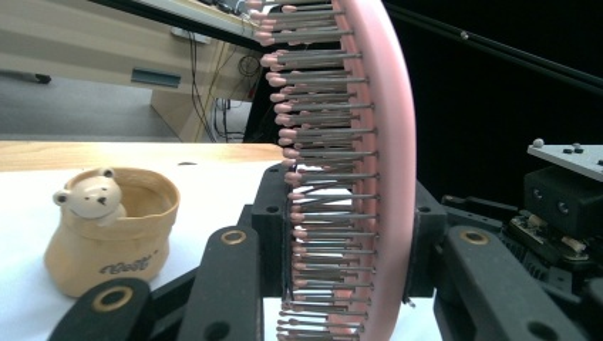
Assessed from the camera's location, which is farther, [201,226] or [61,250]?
[201,226]

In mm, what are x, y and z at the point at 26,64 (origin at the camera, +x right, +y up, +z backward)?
(-974, 375, -1087)

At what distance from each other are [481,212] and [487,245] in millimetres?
190

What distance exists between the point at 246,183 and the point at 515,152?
35.20 inches

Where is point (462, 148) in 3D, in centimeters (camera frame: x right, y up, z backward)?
(56.1, 7.4, -106.0)

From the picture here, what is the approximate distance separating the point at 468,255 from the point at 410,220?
0.047ft

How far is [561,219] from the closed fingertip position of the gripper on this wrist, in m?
0.169

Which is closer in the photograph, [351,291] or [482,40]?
[351,291]

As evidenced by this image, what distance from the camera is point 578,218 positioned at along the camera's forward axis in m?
0.176

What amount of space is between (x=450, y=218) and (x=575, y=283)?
0.249ft

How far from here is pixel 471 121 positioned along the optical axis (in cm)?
103.1

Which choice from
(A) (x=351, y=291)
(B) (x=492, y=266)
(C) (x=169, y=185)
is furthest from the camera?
(C) (x=169, y=185)

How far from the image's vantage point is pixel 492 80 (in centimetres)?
97.0

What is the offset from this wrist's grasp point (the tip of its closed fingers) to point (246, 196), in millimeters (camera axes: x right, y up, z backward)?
(-86, -31, -322)

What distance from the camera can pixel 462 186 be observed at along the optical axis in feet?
3.507

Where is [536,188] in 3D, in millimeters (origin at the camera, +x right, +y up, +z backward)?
(154, -12, -199)

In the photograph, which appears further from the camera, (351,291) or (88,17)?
(88,17)

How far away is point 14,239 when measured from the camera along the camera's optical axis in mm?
246

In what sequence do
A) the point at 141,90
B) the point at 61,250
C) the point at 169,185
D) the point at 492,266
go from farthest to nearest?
the point at 141,90
the point at 169,185
the point at 61,250
the point at 492,266

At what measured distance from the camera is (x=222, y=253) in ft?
0.222

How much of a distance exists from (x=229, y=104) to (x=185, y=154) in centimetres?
149.9

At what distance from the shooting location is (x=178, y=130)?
1.771 meters

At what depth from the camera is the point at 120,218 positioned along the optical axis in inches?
8.11

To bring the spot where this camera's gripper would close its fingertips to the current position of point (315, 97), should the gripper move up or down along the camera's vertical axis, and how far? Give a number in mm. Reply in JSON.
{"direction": "up", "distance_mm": 27}

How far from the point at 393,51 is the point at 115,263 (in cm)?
23.3

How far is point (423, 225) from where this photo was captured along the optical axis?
0.255 feet

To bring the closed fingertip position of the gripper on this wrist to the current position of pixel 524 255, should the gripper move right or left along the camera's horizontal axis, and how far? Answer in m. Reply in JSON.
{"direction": "right", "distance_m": 0.131}
